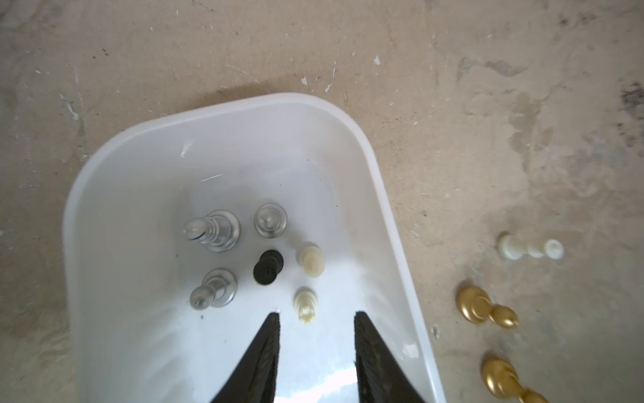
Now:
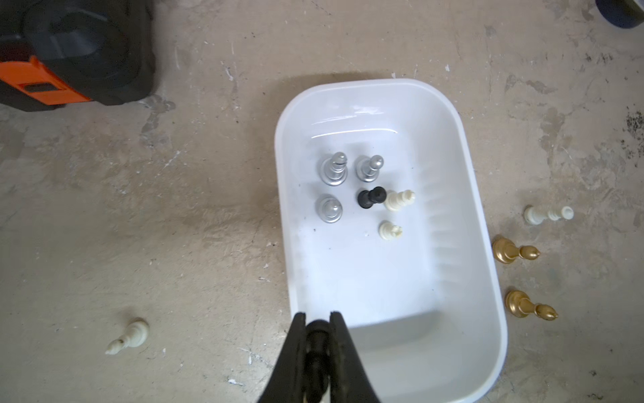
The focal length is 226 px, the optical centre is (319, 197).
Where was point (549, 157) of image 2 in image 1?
[525, 161]
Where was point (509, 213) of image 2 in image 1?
[477, 247]
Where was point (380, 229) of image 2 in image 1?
[295, 303]
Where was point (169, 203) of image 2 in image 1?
out of view
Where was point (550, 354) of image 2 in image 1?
out of view
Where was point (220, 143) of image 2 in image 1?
[62, 211]
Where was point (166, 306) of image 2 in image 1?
out of view
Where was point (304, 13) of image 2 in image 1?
[176, 14]
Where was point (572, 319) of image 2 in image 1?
[578, 385]
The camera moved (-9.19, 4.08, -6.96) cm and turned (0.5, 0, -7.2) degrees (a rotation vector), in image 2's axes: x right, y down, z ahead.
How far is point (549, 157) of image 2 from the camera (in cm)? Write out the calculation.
Match in image 1: (525, 161)
Lens distortion: small
Without the rotation = (525, 161) rotated by (-0.5, 0, 7.2) degrees = (528, 189)
Disparity in y = 189 − 157 = 32 px
Pixels from centre = 189 − 197 = -8 px
Depth = (focal length × move down − pixels from centre × move ahead) / disparity = (226 × 4.08 − (-8) × (-6.96)) / 32 = (922.08 − 55.68) / 32 = 866.4 / 32 = 27.1 cm
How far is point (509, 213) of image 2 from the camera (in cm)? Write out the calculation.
Match in image 1: (477, 247)
Lens distortion: small
Without the rotation = (477, 247) rotated by (-0.5, 0, 7.2) degrees = (470, 269)
Disparity in y = 269 − 213 = 56 px
Pixels from centre = 269 − 197 = 72 px
Depth = (focal length × move down − pixels from centre × move ahead) / disparity = (226 × 4.08 − 72 × (-6.96)) / 56 = (922.08 − (-501.12)) / 56 = 1423.2 / 56 = 25.4 cm
